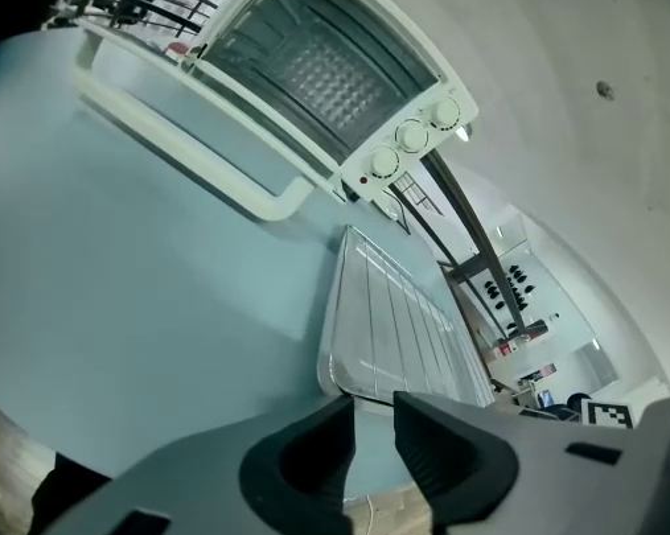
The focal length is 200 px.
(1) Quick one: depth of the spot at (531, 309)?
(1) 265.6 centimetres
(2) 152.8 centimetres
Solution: (1) 265.6 centimetres
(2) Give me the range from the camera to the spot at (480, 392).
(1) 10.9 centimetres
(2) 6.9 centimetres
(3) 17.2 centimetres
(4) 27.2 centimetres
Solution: (4) 27.2 centimetres
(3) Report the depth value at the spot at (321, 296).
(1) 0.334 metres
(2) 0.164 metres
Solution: (2) 0.164 metres
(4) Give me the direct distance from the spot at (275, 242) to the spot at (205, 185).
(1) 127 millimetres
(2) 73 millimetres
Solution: (2) 73 millimetres
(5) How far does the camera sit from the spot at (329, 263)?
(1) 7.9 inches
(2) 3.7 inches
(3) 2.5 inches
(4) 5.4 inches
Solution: (1) 7.9 inches
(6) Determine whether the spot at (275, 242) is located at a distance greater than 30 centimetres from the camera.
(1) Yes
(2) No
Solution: (2) No
